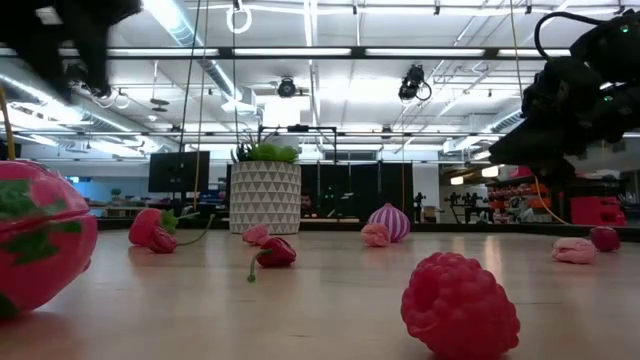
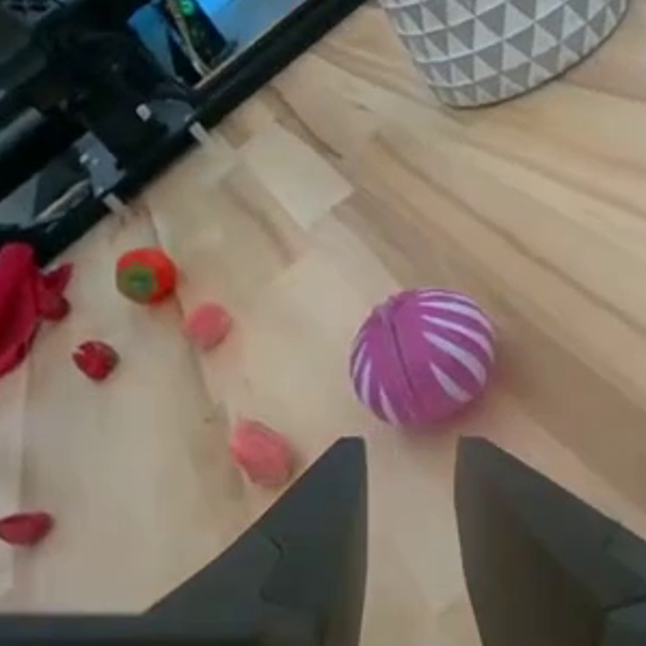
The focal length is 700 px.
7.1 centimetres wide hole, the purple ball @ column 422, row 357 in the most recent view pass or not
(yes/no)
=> Yes.
